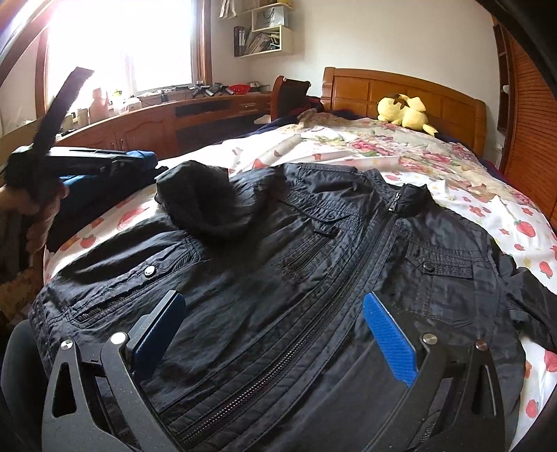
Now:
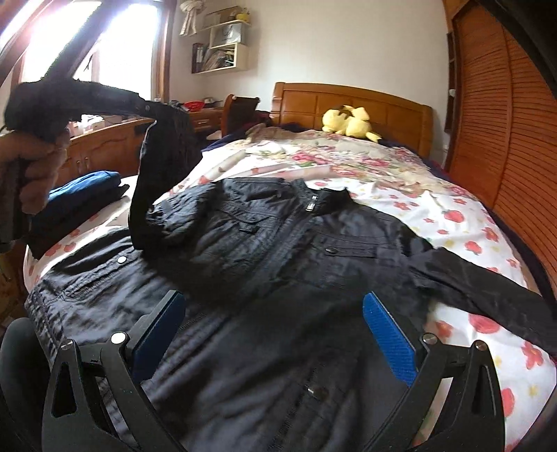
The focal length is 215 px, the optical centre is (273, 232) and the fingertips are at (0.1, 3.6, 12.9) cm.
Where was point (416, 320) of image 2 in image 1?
[517, 366]
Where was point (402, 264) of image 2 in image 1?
[500, 289]
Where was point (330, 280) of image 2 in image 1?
[435, 311]
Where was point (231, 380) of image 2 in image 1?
out of view
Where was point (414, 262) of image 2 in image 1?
[510, 287]
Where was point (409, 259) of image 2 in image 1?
[505, 284]
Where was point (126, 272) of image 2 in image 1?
[156, 291]
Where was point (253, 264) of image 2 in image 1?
[338, 285]
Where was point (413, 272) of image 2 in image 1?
[509, 300]
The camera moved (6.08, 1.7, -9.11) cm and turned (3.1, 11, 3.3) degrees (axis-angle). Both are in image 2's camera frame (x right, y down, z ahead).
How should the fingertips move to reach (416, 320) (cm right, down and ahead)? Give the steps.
In image 1: (517, 366)
Lens distortion: too large to triangulate
Depth ≈ 19.2 cm
Right of the camera ≈ 16.7 cm
Down from the camera ≈ 10.2 cm
Offset = (right, down, depth) - fingertips = (16.7, 10.2, 19.2) - (0.1, 3.6, 12.9) = (16.6, 6.6, 6.3) cm
If I closed now, would that point be between the fingertips? no
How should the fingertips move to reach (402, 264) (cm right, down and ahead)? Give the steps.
In image 1: (500, 289)
Lens distortion: too large to triangulate
Depth ≈ 28.8 cm
Right of the camera ≈ 20.2 cm
Down from the camera ≈ 5.0 cm
Offset = (right, down, depth) - fingertips = (20.2, 5.0, 28.8) - (0.1, 3.6, 12.9) = (20.1, 1.4, 15.9) cm
If I closed now, would that point be between the fingertips? no
